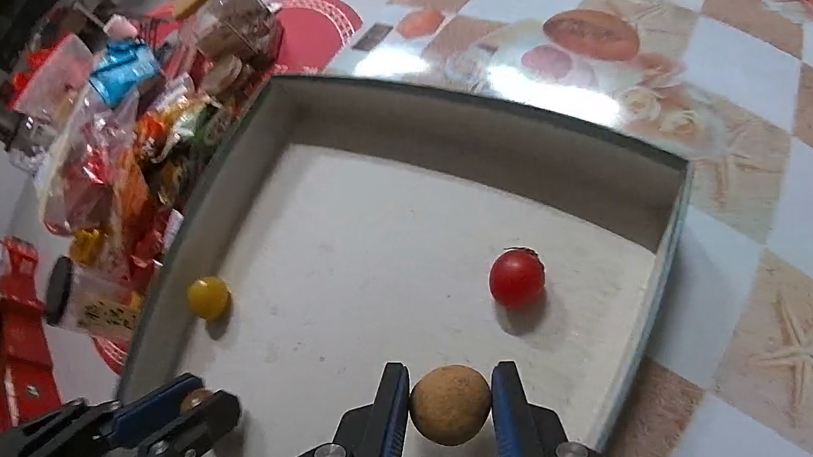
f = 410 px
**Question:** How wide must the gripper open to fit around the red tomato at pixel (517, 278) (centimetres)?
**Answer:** 2.0 centimetres

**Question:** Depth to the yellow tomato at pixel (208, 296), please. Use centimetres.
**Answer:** 18.1 centimetres

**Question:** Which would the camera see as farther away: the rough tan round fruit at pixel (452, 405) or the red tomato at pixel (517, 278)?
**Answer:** The red tomato

